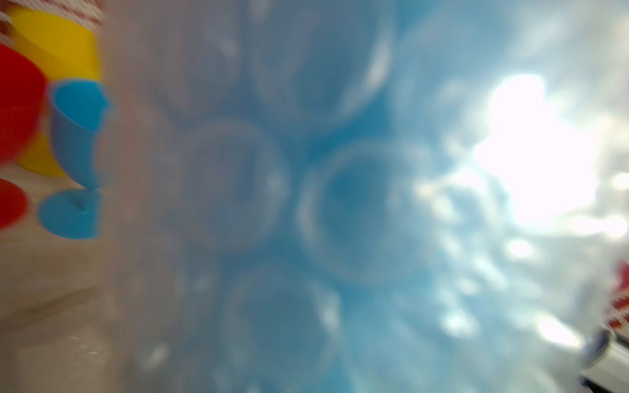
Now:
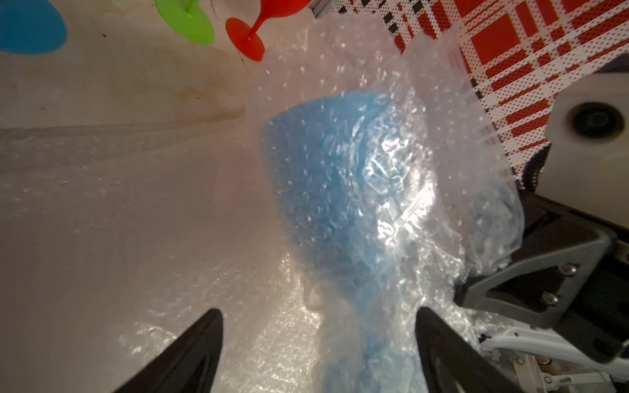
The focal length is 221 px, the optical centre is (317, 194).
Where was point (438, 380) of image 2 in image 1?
on the gripper
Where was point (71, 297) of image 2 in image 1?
out of view
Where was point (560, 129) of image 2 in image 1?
moved
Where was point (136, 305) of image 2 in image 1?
out of view
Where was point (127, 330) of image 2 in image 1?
out of view
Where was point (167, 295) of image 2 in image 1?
out of view
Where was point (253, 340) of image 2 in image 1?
out of view
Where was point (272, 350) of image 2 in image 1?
out of view
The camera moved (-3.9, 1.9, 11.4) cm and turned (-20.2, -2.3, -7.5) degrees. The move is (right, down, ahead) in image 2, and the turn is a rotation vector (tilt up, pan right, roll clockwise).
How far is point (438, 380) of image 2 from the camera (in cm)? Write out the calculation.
In image 1: it moves with the camera, so can't triangulate
Depth ≈ 8.0 cm
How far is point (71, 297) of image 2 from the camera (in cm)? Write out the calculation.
In image 1: out of view, so can't triangulate
Depth ≈ 15.4 cm
